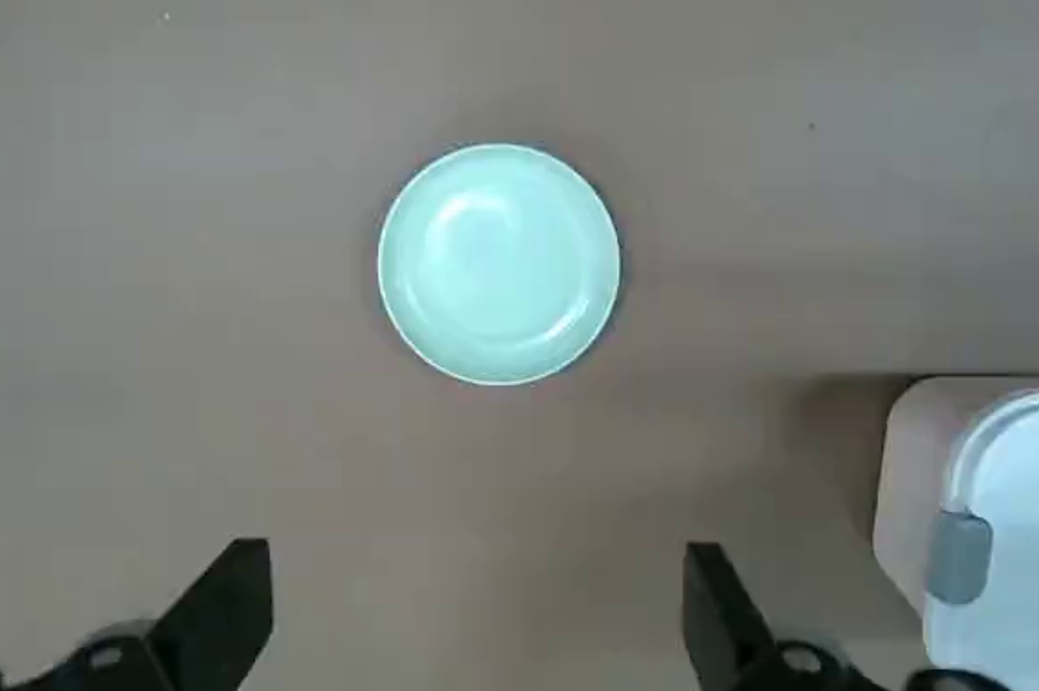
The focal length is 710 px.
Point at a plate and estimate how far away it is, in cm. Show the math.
Location: (500, 263)
Endpoints: (377, 265), (621, 265)
Size in pixels = 621 - 377 = 244 px
Physical size ≈ 20.2 cm
Distance = focal length × physical size / size in pixels = 710 × 20.2 / 244 = 58.8 cm
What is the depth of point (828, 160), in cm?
59.0
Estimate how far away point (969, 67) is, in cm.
57.8
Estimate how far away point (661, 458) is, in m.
0.634
